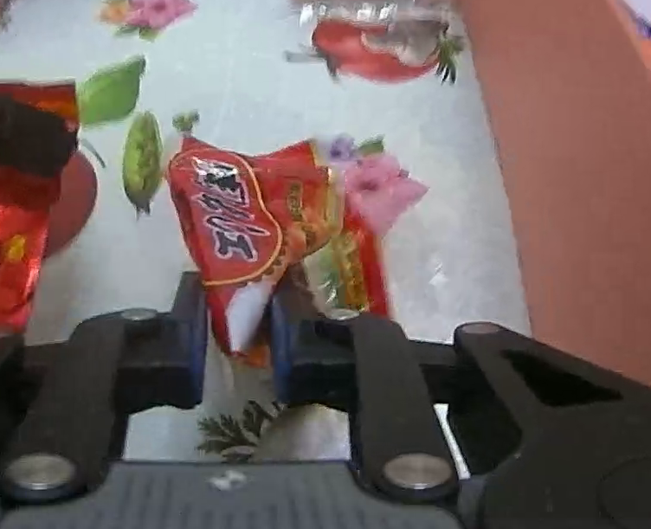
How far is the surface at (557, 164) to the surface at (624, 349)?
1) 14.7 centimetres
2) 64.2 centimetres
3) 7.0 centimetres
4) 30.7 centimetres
3
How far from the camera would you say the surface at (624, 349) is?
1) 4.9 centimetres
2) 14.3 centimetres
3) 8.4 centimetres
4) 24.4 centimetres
2
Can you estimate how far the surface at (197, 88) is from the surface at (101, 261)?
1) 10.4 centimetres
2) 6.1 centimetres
1
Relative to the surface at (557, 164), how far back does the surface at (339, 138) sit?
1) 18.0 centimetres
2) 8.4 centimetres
2
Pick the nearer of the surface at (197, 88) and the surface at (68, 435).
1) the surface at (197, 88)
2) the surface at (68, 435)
2
